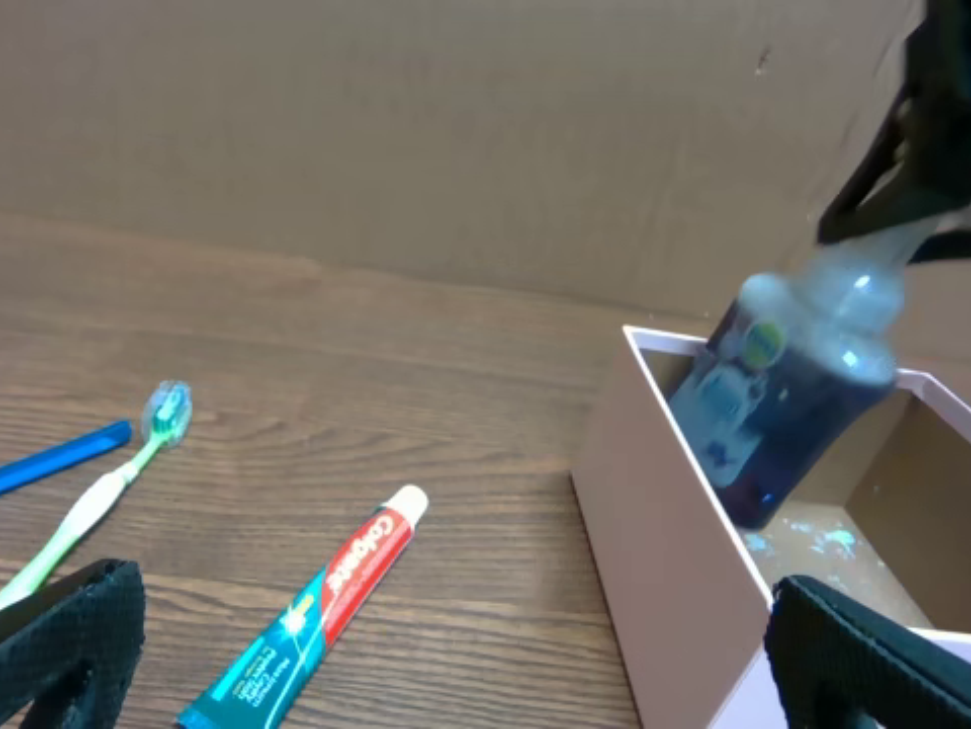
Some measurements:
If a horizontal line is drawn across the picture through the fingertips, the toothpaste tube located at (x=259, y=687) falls below it.
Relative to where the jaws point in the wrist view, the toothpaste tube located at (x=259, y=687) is 5.5 inches down.
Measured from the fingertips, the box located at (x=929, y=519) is 14.2 inches away.
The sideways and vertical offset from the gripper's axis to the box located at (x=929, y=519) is 10.0 inches to the right and 6.0 inches down.
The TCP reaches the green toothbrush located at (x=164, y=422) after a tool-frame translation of 6.0 inches to the left, 4.2 inches down and 9.0 inches forward.
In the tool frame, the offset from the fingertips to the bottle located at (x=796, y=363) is 5.6 inches to the right, 1.8 inches down and 6.8 inches forward.
